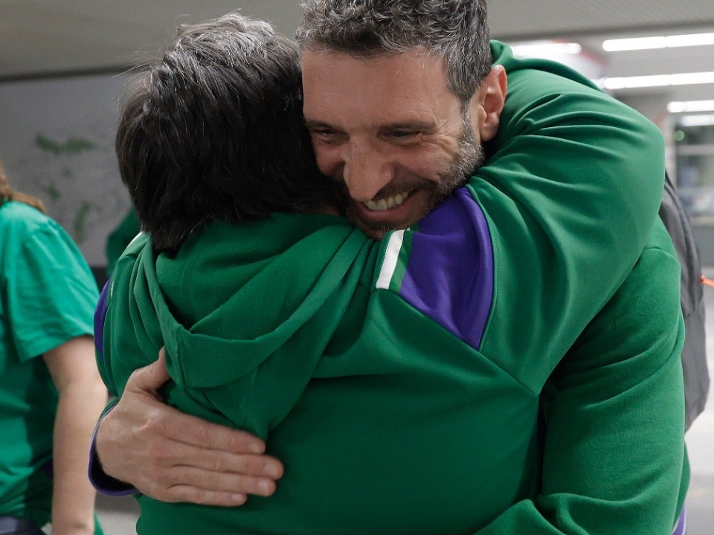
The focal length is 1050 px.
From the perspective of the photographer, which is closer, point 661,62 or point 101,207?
point 101,207

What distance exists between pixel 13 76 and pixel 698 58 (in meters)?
11.6

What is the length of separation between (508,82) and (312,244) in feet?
1.52

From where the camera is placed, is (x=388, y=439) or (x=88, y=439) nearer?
(x=388, y=439)

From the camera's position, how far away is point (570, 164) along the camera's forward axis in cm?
117

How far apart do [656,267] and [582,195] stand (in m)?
0.15

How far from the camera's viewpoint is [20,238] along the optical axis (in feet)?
7.51

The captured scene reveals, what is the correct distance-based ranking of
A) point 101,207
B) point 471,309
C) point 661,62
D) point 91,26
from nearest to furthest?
point 471,309, point 91,26, point 101,207, point 661,62

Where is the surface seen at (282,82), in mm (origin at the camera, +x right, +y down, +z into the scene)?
(-88, -216, 1241)

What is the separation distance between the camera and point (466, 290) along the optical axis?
1100mm

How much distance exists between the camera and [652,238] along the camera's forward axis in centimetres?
128

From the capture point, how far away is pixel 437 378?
1070 millimetres

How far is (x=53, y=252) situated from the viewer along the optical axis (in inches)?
90.6

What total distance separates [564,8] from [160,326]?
5.97m

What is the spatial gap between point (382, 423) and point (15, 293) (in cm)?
136

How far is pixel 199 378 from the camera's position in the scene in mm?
1136

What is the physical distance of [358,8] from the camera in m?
1.12

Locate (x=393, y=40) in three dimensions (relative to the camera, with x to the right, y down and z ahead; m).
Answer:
(0.04, -0.24, 1.13)

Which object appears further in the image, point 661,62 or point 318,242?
point 661,62

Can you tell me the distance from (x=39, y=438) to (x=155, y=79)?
1.28 meters

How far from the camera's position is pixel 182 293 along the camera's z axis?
1.18 m

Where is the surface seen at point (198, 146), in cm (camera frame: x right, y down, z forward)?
(-18, -14, 119)

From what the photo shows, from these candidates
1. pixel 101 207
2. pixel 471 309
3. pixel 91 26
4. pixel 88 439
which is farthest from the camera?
pixel 101 207
